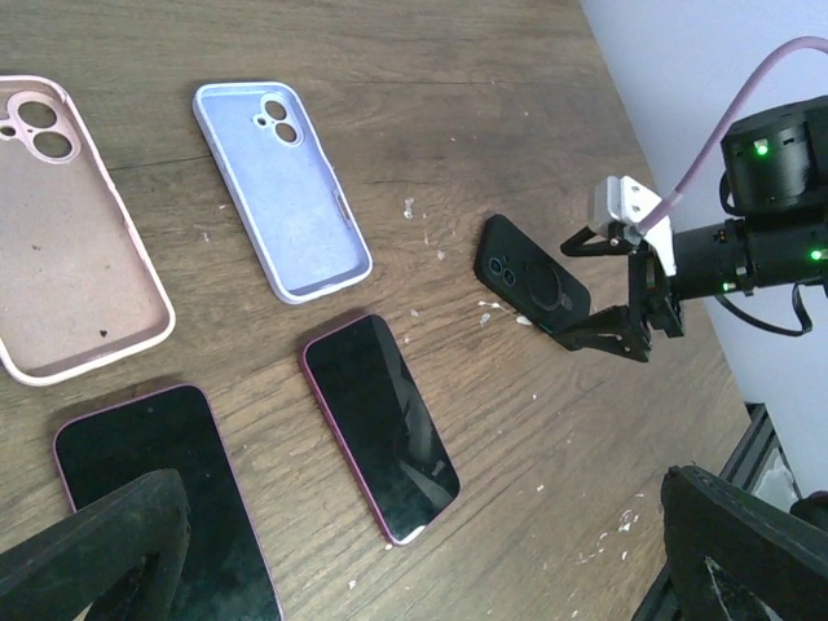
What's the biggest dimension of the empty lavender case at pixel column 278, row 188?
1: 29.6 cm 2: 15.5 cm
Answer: 2
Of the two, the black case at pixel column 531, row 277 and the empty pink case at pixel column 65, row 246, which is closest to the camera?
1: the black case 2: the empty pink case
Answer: 2
